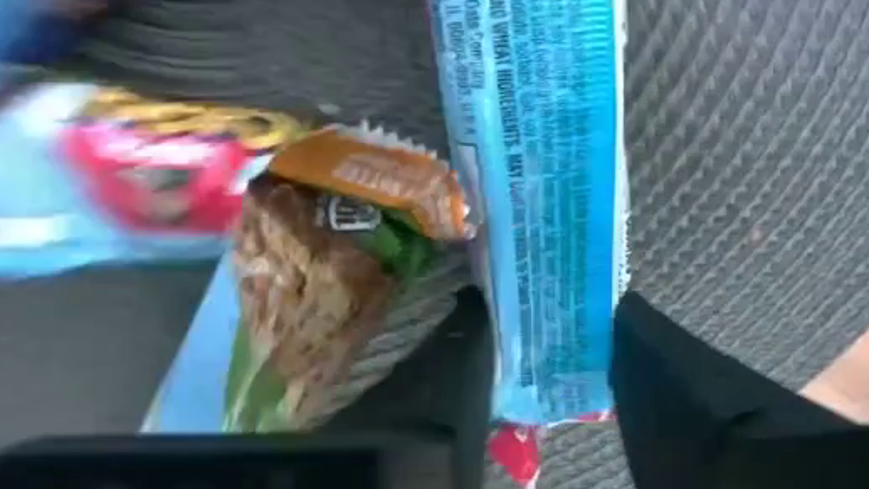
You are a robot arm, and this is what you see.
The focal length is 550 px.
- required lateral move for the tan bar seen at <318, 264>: Left
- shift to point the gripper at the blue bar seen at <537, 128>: Left by 1 cm, up by 4 cm
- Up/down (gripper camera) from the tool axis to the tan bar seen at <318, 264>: Up
